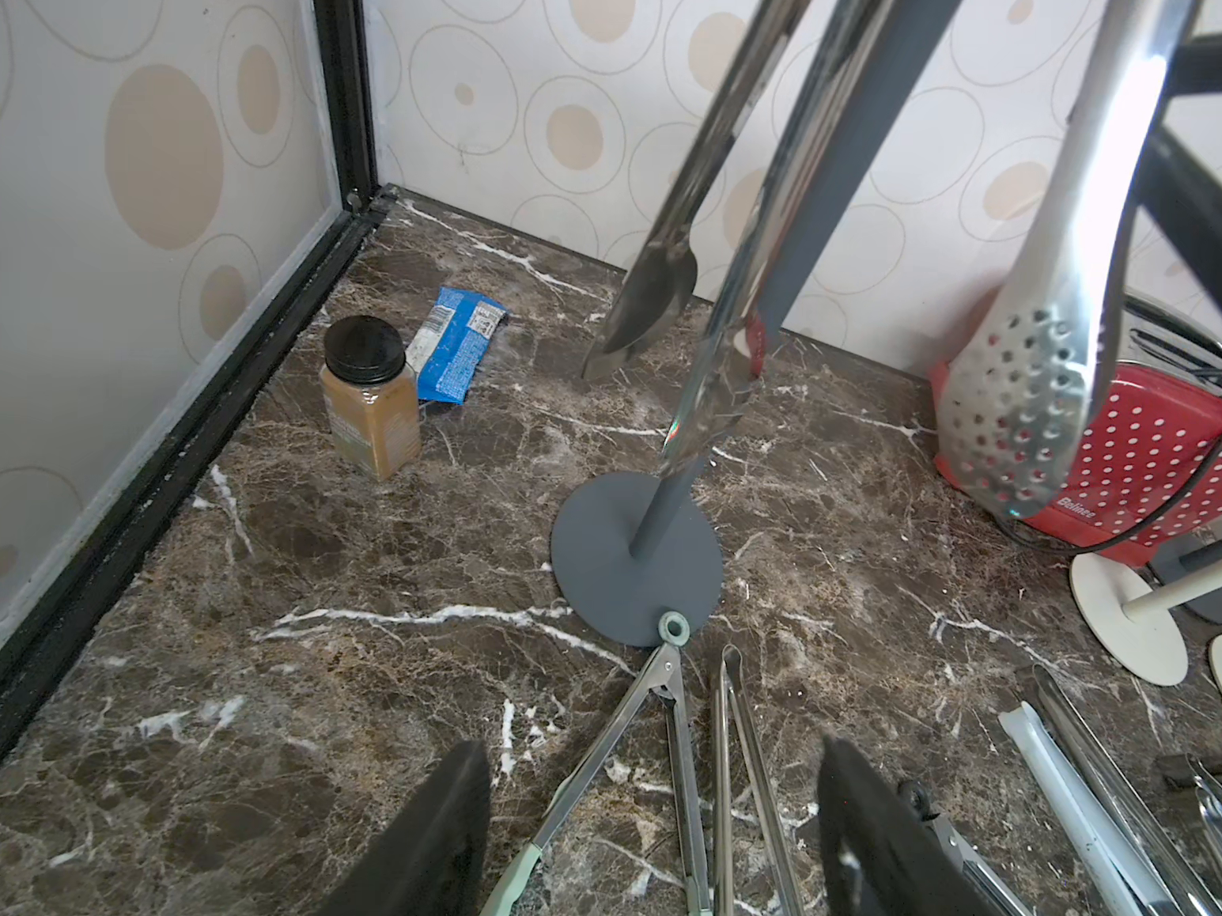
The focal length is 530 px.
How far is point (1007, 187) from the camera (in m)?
0.550
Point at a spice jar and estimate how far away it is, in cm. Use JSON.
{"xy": [367, 374], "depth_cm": 30.9}
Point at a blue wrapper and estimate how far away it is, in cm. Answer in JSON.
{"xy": [451, 341], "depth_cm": 45.4}
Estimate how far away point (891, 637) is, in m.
0.455
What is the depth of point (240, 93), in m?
0.398
